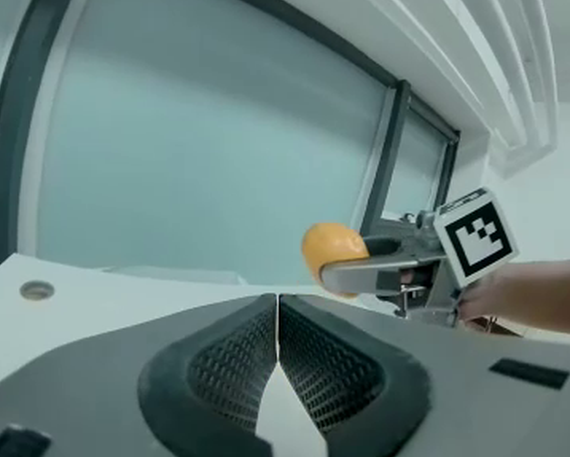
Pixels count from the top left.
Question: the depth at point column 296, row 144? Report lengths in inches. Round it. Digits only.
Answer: 43

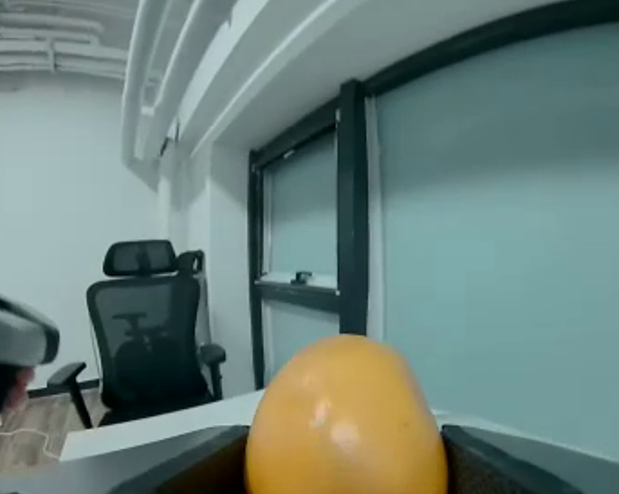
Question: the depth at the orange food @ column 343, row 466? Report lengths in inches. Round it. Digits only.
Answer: 2

